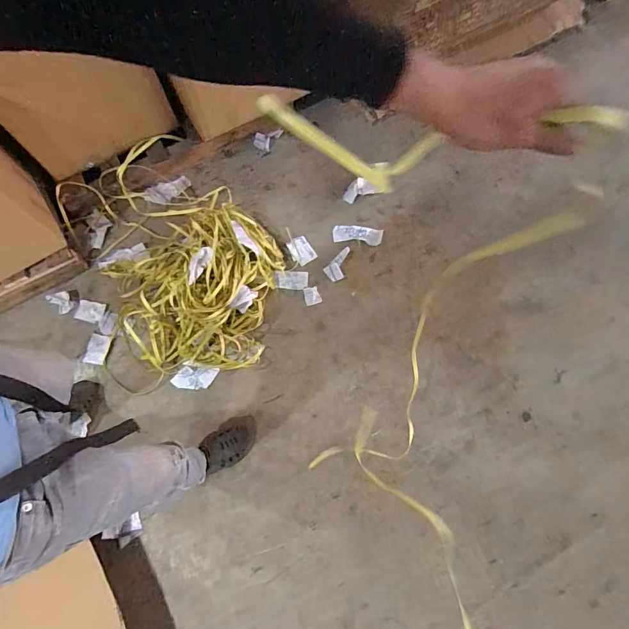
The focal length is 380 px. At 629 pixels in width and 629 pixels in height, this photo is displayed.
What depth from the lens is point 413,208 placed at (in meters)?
1.56

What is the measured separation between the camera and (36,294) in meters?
1.44

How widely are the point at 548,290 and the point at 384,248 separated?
25.65 inches

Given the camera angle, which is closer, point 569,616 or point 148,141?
point 569,616

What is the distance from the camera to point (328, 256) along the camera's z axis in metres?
1.49

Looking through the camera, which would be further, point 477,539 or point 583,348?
point 583,348

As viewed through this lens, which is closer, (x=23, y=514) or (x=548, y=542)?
(x=23, y=514)

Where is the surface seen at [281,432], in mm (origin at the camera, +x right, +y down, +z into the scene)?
(-113, 403, 1308)

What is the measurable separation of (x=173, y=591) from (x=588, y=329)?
1.68 metres

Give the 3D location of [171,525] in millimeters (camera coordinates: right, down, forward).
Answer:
(-453, 671, 1211)

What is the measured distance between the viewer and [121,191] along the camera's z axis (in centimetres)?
153.2

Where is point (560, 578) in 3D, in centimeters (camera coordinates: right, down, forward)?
(74.0, 79.6, 114.9)

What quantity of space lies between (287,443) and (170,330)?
0.57 meters

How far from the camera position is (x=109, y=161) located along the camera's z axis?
1512mm

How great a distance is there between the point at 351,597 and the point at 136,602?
63.9cm

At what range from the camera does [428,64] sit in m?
0.27

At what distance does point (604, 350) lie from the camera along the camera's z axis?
1.41 meters

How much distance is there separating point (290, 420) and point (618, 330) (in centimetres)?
126.3

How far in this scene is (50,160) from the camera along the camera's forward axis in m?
1.36

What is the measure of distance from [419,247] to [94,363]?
4.288 ft

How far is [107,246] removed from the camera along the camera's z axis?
1.58 m

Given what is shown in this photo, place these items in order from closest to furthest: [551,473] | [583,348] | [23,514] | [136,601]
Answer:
1. [23,514]
2. [136,601]
3. [551,473]
4. [583,348]

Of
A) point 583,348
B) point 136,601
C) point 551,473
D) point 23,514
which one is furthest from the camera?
point 583,348
